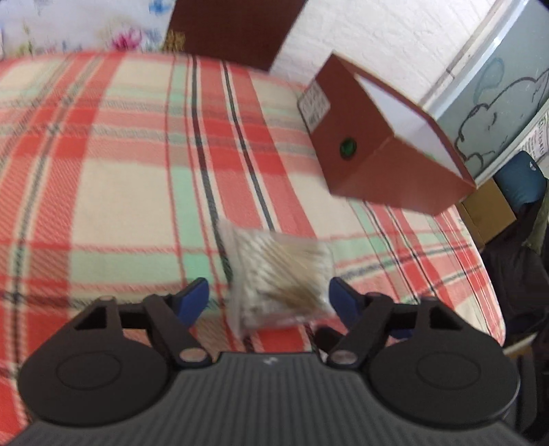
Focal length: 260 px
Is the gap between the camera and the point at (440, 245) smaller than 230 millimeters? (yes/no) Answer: no
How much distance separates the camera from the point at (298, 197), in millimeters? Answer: 261 millimeters
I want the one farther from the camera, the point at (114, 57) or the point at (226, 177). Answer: the point at (114, 57)
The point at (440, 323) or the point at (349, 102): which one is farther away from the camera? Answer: the point at (349, 102)
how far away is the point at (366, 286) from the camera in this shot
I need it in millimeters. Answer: 227 millimeters
